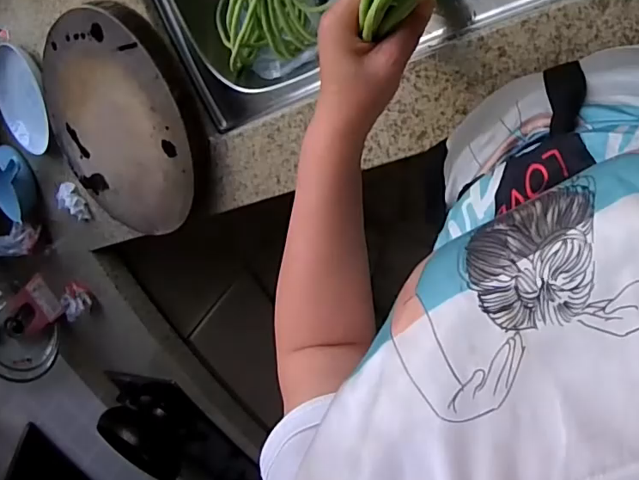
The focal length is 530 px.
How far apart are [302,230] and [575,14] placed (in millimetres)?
308

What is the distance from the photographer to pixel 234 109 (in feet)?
2.35

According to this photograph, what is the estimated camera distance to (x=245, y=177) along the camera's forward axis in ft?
2.39

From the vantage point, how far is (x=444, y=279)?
24.0 cm

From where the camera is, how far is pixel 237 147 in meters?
0.70

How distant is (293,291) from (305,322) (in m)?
0.03

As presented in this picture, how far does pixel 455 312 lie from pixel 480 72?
338mm

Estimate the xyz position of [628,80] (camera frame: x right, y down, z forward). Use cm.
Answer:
(21.7, -11.0, 31.8)

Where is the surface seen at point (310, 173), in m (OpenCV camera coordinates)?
(-0.007, -0.049, 0.399)

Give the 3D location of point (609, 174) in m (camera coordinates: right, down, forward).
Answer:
(0.124, -0.026, 0.204)

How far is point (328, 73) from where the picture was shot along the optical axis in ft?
1.18

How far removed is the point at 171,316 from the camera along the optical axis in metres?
1.31

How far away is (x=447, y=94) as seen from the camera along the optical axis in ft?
1.69

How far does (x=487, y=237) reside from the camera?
0.24 metres

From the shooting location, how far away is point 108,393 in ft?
5.06
